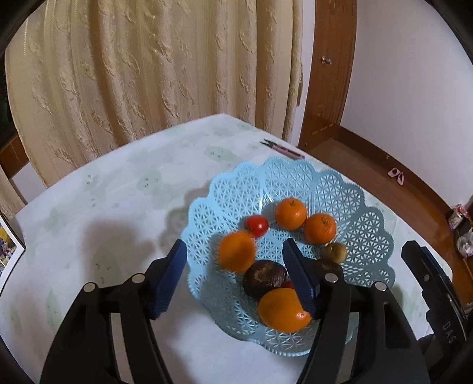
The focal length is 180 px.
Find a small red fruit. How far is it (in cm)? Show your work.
Position in the image: (256, 224)
Endpoints: (249, 216), (265, 232)
Apparent span = sqrt((265 - 249)^2 + (232 - 216)^2) = 23 px
Actual span ≈ 2.6 cm
Depth = focal length * actual span / apparent span = 180 * 2.6 / 23 = 20.3 cm
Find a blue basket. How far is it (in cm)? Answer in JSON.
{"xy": [364, 237], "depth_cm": 17.0}
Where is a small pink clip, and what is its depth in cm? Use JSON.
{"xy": [283, 150], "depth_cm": 34.8}
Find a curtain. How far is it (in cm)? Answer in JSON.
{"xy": [148, 74], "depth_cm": 44.0}
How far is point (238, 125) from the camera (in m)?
0.430
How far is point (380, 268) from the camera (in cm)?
12.8
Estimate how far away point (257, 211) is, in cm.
22.6
